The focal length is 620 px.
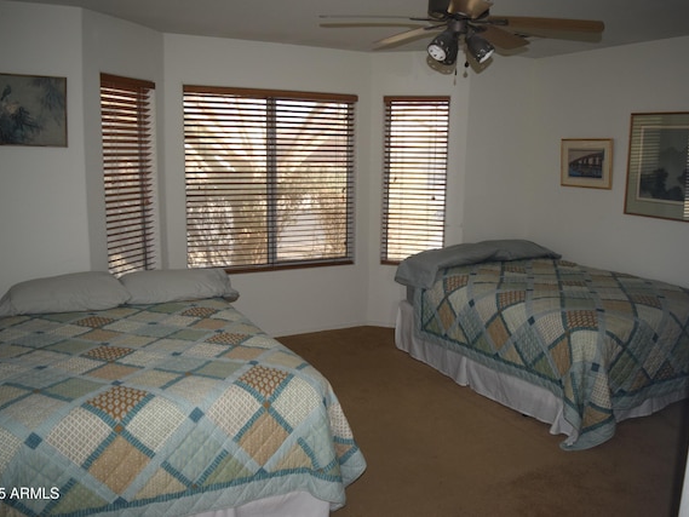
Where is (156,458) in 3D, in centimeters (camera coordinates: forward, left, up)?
(227, 69, -73)

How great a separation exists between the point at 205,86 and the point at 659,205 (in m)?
3.39

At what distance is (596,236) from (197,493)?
3.72 meters

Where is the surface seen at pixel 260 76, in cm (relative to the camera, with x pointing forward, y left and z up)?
(477, 64, 140)

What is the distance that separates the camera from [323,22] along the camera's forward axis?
13.0 feet

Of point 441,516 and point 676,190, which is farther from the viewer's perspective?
point 676,190

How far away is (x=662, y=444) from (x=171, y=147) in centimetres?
375

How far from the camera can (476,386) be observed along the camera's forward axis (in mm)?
4054

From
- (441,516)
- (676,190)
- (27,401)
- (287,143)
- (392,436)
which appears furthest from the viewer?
(287,143)

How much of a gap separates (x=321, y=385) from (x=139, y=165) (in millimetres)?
2576

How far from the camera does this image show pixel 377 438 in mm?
3432

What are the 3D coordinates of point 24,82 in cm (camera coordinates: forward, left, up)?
(365, 187, 103)

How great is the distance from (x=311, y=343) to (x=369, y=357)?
551 mm

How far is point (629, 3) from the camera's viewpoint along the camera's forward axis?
328 centimetres

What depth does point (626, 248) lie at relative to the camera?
458 centimetres

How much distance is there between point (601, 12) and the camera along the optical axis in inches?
138

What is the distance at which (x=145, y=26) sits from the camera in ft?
13.9

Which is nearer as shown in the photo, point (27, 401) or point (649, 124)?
point (27, 401)

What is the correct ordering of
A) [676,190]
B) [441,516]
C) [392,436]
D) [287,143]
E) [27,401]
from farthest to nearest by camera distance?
[287,143]
[676,190]
[392,436]
[441,516]
[27,401]

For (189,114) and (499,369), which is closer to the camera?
(499,369)

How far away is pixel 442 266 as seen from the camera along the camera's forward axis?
14.6 ft

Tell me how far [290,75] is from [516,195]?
2.18 meters

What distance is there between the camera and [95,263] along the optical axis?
4020 mm
